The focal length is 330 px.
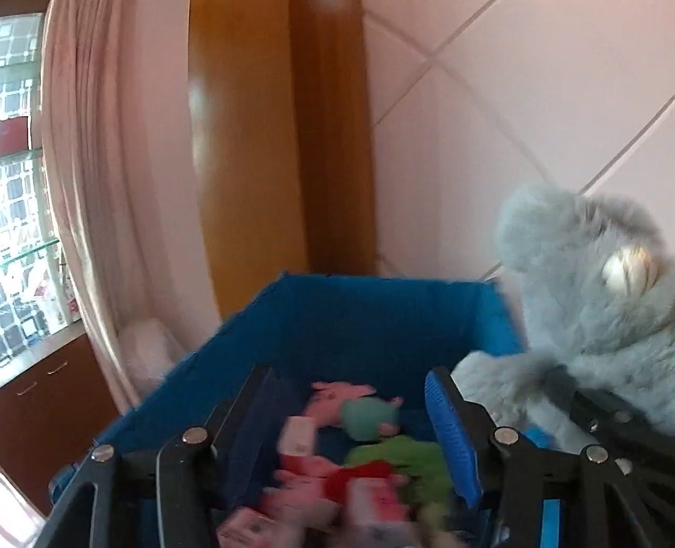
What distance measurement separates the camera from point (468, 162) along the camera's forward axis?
60.2cm

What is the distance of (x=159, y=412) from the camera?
0.292 meters

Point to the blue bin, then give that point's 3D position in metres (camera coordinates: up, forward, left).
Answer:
[375, 317], at (-0.081, 0.604, -0.071)

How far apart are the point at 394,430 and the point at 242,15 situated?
2.894 ft

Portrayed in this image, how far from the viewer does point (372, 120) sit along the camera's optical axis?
2.125 feet

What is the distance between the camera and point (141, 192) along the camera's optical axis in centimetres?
108.3

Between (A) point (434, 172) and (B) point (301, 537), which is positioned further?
(A) point (434, 172)

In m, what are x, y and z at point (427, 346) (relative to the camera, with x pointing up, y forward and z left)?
(-0.136, 0.589, -0.170)

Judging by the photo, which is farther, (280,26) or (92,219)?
(92,219)

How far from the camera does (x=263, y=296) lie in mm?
521

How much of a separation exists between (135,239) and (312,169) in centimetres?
93.5

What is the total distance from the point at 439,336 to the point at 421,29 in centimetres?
63.5

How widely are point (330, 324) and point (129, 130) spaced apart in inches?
43.68

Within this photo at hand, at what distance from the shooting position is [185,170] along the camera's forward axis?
966 mm

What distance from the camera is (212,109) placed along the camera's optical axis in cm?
62.3

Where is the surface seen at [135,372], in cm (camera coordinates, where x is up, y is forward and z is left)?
(-33.5, 95.0, 70.9)

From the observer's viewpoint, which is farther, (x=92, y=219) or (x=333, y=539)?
(x=92, y=219)

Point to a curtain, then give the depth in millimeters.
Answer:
(93, 168), 871 millimeters

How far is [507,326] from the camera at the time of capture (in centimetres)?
37.7
